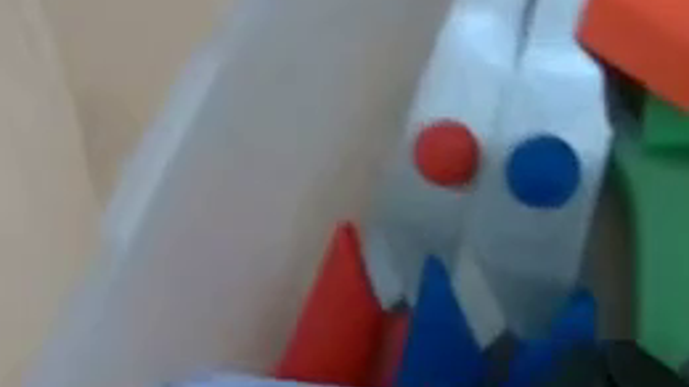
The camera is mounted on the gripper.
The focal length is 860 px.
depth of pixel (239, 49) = 5.8 inches
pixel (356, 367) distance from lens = 4.8 inches
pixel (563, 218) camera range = 4.5 inches
